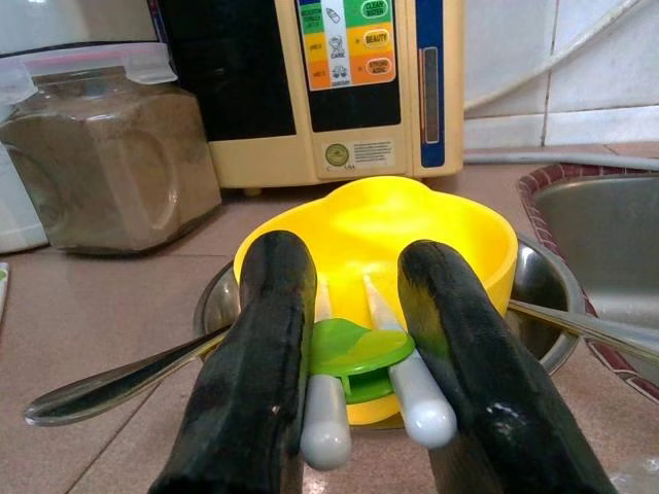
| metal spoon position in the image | <114, 384> |
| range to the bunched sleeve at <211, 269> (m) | can't see any bunched sleeve |
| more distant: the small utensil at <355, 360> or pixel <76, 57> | pixel <76, 57> |
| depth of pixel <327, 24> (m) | 0.298 |
